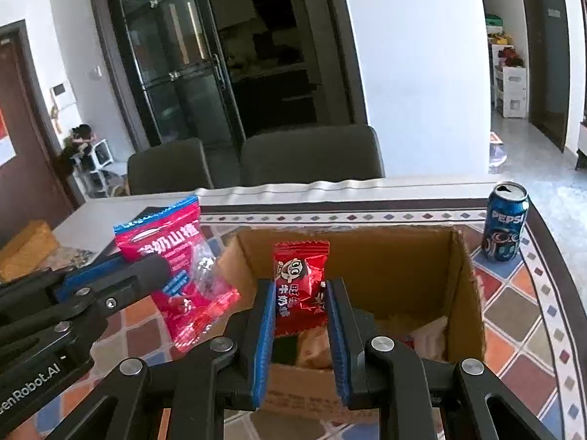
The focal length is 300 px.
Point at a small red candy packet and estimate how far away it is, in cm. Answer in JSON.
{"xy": [300, 277], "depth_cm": 12.0}
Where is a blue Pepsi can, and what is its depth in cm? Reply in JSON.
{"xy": [505, 222], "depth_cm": 34.0}
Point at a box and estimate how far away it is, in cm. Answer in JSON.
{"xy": [468, 289], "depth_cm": 21.3}
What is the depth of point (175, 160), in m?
0.953
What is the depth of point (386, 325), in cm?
33.4
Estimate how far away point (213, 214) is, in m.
0.697
